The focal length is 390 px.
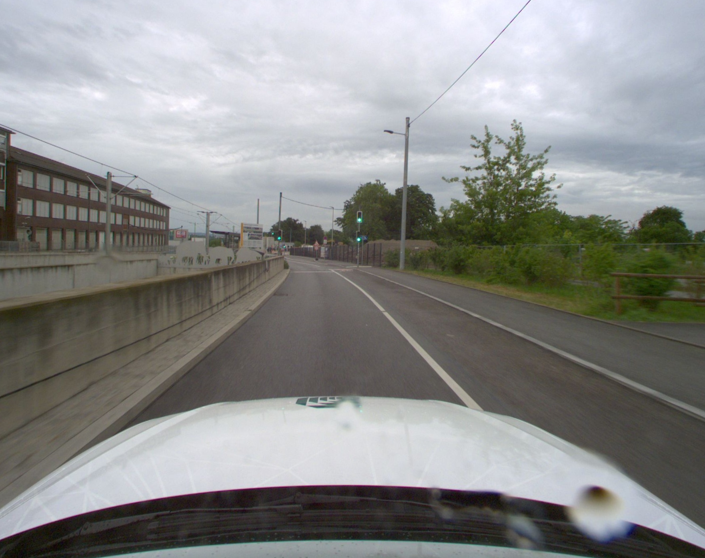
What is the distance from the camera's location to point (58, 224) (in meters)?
64.4

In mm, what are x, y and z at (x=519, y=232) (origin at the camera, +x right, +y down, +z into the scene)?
(13151, -3776, 31950)

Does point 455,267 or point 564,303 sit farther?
point 455,267

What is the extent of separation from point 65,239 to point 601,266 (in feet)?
268

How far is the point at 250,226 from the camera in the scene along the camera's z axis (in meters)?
48.2

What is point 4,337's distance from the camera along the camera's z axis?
8.92 feet

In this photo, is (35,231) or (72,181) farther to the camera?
(72,181)

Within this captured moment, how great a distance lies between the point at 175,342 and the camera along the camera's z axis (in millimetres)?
5697

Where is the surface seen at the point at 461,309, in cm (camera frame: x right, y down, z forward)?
(264, 70, 992)

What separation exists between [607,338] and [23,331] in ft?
25.7

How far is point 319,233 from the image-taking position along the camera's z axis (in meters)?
57.5

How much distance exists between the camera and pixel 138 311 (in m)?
4.84

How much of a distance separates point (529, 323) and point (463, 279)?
11.8m

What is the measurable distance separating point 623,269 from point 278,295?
389 inches

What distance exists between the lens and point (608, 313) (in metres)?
9.45

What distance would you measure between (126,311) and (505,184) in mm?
34636

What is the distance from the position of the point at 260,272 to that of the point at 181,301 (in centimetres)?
893

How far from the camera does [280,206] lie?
109ft

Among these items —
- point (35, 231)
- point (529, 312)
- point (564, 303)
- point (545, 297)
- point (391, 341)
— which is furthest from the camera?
point (35, 231)

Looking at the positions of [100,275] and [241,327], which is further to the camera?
[100,275]

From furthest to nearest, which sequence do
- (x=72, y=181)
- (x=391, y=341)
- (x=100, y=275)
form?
(x=72, y=181) → (x=100, y=275) → (x=391, y=341)

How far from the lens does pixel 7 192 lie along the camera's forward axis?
52.6 meters

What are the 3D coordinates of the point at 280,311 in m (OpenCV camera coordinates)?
(-1.82, 0.78, 9.57)
